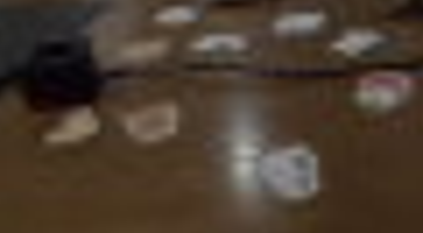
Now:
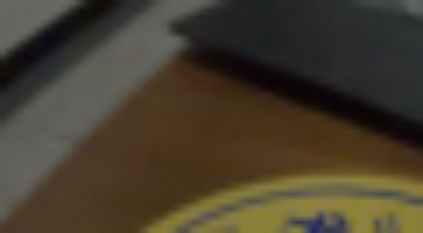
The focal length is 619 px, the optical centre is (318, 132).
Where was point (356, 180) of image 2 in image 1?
out of view
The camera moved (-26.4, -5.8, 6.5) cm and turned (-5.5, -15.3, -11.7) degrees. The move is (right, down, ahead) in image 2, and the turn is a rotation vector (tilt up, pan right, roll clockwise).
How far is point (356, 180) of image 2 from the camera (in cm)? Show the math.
Match in image 1: out of view, so can't triangulate
Depth by eye ≈ 29.9 cm
